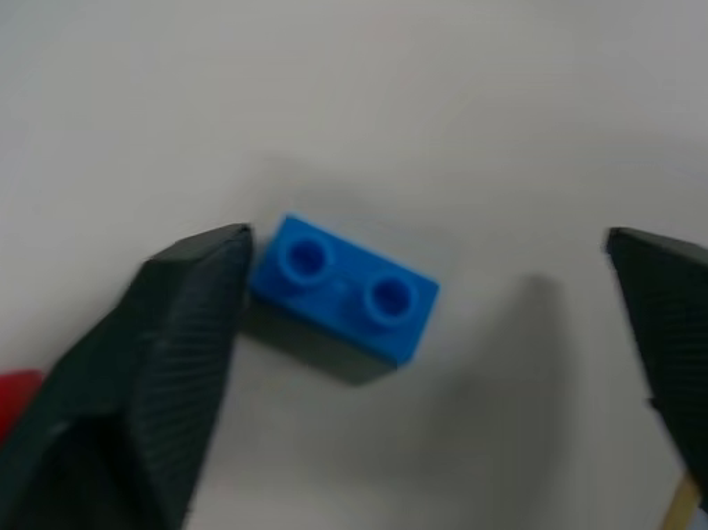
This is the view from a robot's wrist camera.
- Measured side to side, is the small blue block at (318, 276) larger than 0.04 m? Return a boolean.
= false
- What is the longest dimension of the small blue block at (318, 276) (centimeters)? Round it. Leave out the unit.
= 3
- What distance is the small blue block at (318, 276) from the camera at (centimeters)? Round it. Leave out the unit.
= 9
